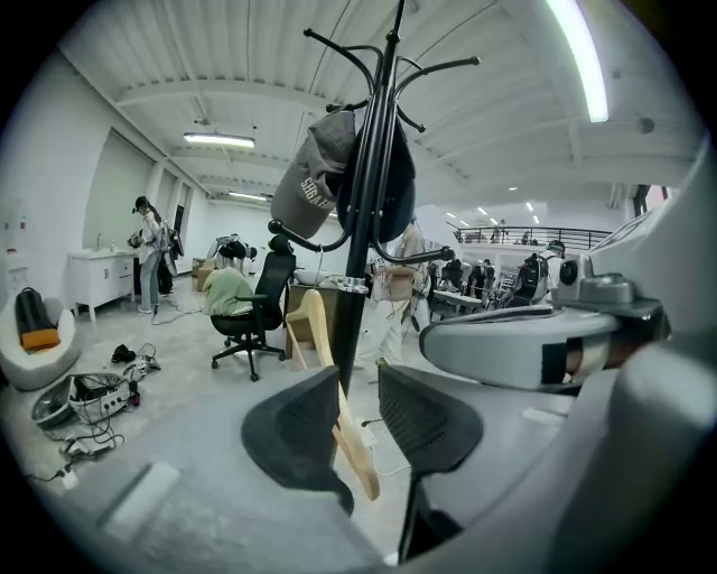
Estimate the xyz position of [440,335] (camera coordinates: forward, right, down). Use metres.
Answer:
(0.085, 0.045, 0.027)

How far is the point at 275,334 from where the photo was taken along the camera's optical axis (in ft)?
6.178

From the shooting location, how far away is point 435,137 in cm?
180.4

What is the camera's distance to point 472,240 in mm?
4482

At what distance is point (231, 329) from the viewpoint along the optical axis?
3.621ft

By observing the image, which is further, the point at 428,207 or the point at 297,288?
the point at 428,207

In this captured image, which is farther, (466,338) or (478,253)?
(478,253)

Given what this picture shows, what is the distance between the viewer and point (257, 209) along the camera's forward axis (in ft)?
14.545

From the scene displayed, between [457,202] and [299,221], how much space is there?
4466mm

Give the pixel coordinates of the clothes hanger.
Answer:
(315, 326)

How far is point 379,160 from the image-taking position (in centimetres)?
24.8

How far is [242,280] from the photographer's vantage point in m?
1.399

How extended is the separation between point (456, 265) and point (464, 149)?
2.315 m

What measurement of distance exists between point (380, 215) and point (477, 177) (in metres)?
3.581

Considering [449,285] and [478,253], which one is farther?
[478,253]

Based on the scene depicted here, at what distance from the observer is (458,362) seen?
0.076 metres

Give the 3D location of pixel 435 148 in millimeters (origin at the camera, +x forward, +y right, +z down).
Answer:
(2043, 1174, -2109)

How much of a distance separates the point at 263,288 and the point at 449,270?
11.672ft
